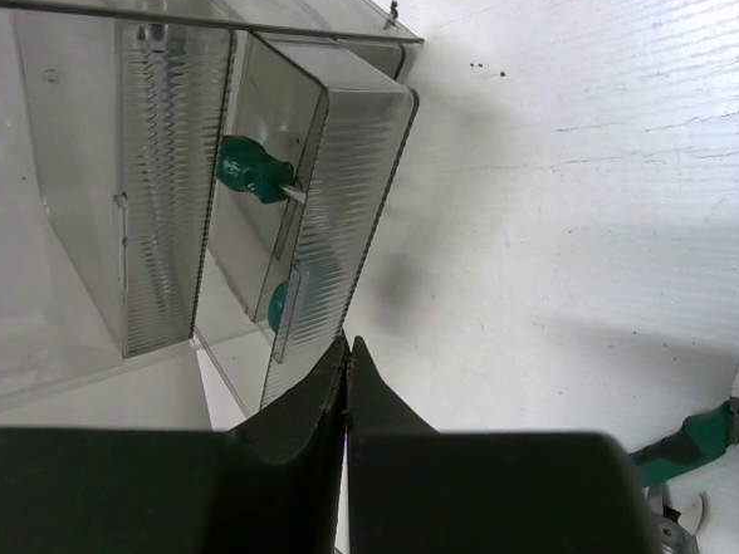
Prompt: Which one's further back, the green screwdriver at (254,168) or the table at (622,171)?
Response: the green screwdriver

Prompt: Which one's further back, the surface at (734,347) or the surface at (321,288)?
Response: the surface at (321,288)

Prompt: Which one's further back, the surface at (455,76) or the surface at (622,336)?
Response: the surface at (455,76)

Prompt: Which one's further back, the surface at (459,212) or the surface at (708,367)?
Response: the surface at (459,212)

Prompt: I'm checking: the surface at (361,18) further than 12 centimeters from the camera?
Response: yes

